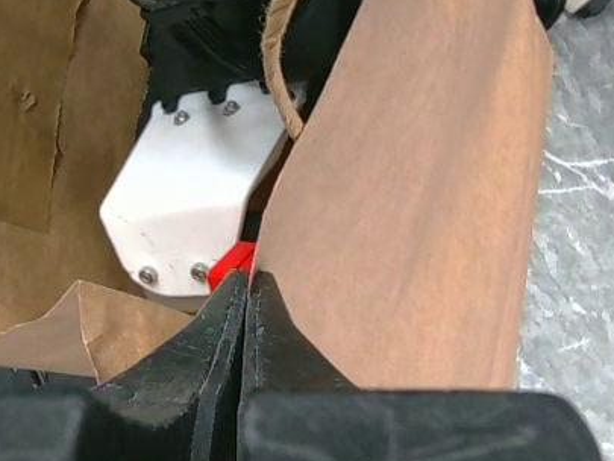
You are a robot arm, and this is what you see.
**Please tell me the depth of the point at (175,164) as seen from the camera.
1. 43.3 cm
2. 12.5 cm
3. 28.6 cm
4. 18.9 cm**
4

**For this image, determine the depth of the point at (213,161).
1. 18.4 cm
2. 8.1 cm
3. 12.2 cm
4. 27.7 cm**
1

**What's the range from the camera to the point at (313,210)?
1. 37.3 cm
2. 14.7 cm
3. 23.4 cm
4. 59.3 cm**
2

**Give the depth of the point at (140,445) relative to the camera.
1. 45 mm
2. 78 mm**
1

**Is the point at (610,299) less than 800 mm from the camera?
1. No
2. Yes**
2

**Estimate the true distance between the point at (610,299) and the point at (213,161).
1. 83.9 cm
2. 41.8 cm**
2

